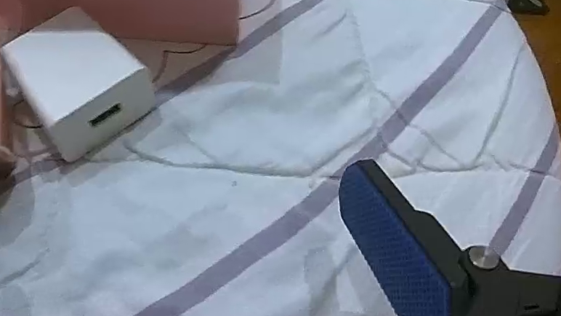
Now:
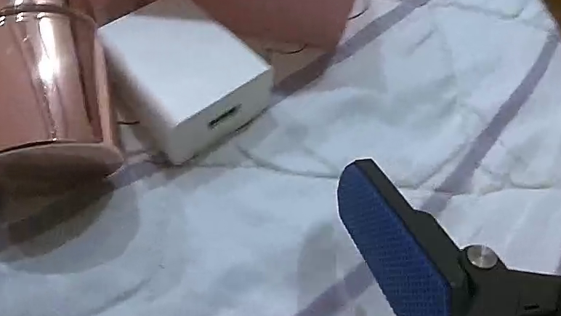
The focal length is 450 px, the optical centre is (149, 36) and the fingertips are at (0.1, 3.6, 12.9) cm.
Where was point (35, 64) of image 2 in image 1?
out of view
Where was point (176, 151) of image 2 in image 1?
[65, 148]
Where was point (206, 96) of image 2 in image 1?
[80, 98]
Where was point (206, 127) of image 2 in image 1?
[89, 126]
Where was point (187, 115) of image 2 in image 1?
[62, 115]
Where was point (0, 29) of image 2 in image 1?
out of view
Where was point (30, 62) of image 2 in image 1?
out of view
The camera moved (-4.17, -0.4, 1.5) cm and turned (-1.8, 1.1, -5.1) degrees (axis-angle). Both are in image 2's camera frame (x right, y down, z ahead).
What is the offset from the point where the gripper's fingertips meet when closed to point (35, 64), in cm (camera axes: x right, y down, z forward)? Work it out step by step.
Match in image 1: out of view, so can't triangulate
Depth ~ 11.2 cm
Right of the camera = (x - centre x) * depth / focal length = (35 - 149) * 11.2 / 450 = -2.8 cm
Down from the camera = (y - centre y) * depth / focal length = (64 - 36) * 11.2 / 450 = 0.7 cm
From the fingertips = (right, down, depth) - fingertips = (-2.8, 0.7, 11.2) - (0.1, 3.6, 12.9) = (-2.9, -2.9, -1.7) cm
Between the fingers? no
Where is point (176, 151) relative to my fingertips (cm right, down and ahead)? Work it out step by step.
Match in image 1: (65, 148)
Lens distortion: small
Without the rotation = (65, 148) rotated by (1.8, -1.1, 5.1) degrees = (48, 125)
Shift in x = 48 - 176 = -128 px
Pixels from centre = 48 - 149 = -101 px
Depth = (focal length * move right - pixels from centre * move ahead) / shift = (450 * (-4.17) - (-101) * 1.5) / (-128) = (-1876.5 - (-151.5)) / (-128) = -1725 / (-128) = 13.5 cm
Right of the camera = (x - centre x) * depth / focal length = (176 - 149) * 13.5 / 450 = 0.8 cm
Down from the camera = (y - centre y) * depth / focal length = (151 - 36) * 13.5 / 450 = 3.5 cm
From the fingertips = (right, down, depth) - fingertips = (0.8, 3.5, 13.5) - (0.1, 3.6, 12.9) = (0.7, -0.1, 0.6) cm
Between the fingers? maybe
